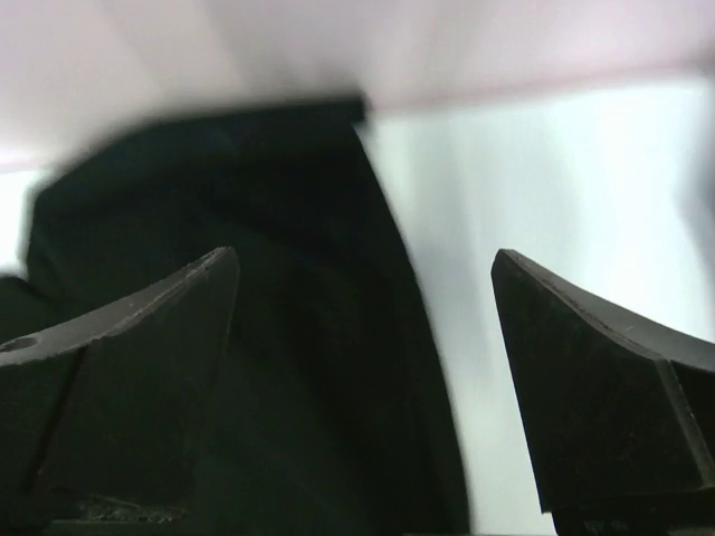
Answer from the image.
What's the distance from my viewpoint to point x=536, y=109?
26.7 cm.
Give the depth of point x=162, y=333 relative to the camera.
9.5 cm.
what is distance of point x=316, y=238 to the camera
26.0 cm.
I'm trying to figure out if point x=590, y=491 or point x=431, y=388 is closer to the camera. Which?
Point x=590, y=491.
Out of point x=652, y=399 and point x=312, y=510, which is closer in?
Point x=652, y=399.
